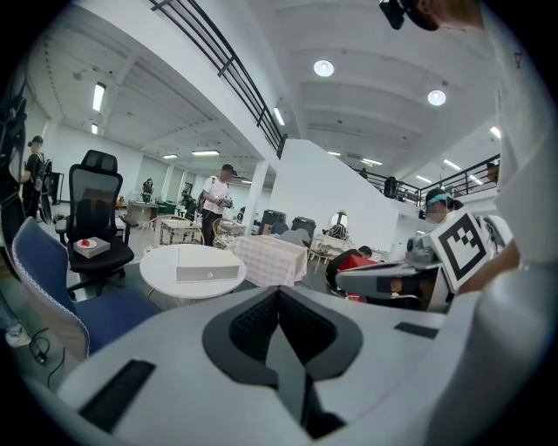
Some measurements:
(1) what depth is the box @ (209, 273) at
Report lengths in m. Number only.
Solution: 0.44
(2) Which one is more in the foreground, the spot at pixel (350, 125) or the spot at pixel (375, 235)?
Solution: spot at pixel (375, 235)
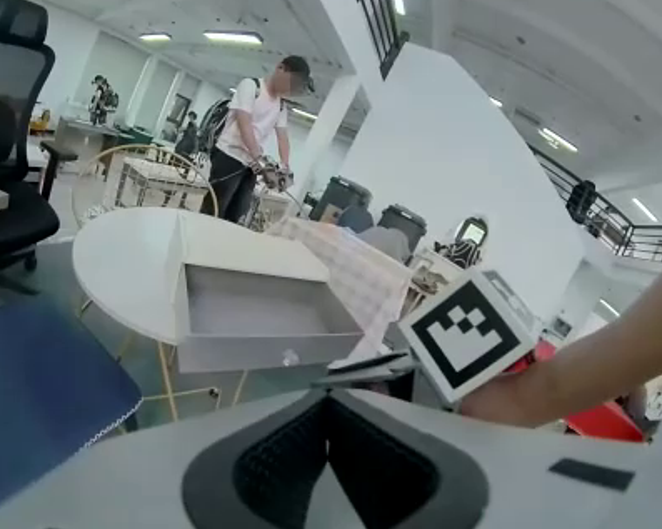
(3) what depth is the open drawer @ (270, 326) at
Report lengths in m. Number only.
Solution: 0.35
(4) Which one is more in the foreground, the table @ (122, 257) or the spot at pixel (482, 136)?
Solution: table @ (122, 257)
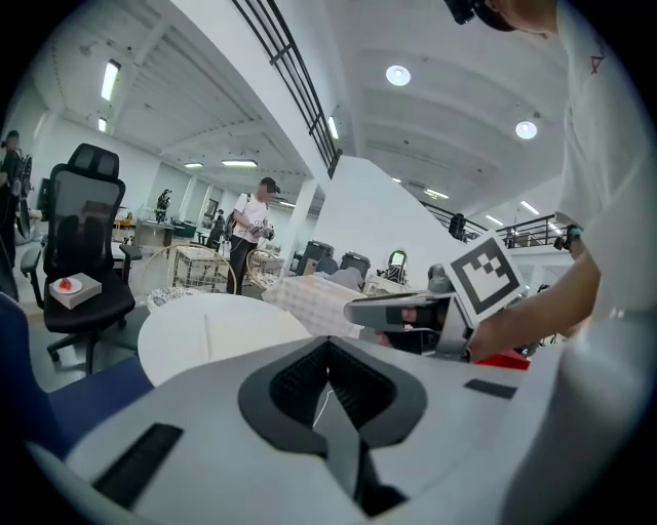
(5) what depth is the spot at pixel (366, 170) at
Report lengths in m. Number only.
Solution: 3.71
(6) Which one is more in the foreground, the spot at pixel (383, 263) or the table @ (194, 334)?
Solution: table @ (194, 334)
